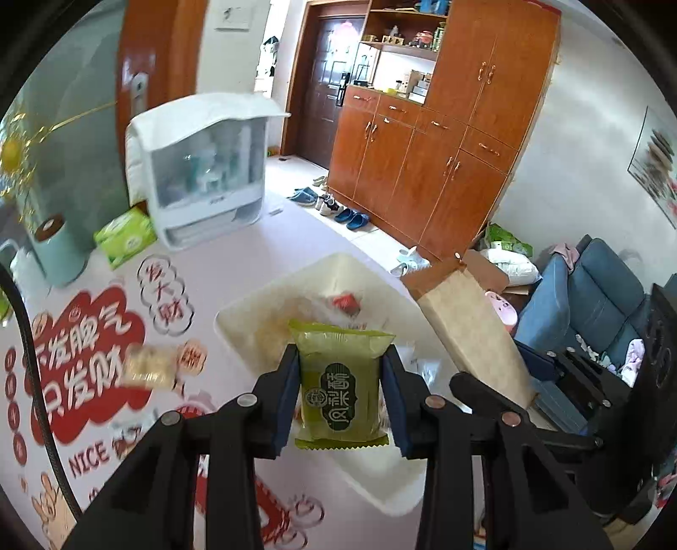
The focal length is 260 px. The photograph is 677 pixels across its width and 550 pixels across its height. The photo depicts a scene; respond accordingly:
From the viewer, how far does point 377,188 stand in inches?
71.64

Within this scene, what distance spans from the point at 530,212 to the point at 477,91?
875 mm

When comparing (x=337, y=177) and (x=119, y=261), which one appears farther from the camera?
(x=337, y=177)

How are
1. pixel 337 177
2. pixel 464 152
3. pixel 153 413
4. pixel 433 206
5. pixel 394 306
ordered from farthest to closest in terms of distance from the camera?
pixel 337 177 > pixel 433 206 > pixel 464 152 > pixel 394 306 > pixel 153 413

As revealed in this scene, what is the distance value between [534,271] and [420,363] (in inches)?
49.61

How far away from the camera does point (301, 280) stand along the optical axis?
1.225ft

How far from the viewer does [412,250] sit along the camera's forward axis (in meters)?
1.677

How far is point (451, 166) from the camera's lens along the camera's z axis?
1354 millimetres

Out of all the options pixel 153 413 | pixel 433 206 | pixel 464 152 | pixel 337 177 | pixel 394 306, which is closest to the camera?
pixel 153 413

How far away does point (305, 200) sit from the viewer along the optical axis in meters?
2.034

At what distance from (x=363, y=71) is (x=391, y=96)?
82.2cm

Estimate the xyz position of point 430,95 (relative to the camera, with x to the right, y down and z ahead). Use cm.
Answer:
(57.5, -116.8, 119.9)

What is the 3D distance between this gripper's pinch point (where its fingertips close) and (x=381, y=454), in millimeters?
234

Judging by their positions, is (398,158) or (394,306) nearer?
(394,306)

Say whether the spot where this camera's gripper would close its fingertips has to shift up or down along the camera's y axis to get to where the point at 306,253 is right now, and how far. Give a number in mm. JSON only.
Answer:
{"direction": "up", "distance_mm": 102}

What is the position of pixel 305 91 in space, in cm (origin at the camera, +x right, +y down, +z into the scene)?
(-35.8, -222.0, 233.6)

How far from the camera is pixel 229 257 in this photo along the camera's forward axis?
1.541 feet

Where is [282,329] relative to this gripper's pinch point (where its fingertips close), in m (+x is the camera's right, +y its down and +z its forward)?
(-0.072, 0.022, 0.206)

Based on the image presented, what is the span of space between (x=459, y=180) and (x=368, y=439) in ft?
5.326

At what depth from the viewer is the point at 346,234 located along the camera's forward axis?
184.4 centimetres

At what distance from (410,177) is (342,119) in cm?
72.4

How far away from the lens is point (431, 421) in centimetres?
6.8

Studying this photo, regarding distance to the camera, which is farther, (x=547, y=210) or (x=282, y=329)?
(x=547, y=210)

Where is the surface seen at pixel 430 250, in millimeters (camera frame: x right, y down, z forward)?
(657, -257, 1729)

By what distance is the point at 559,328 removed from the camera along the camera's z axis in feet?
2.550

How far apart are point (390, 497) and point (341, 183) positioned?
82.90 inches

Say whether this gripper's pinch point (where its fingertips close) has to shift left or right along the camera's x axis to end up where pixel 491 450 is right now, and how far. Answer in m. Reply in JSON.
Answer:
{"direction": "right", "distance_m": 0.047}
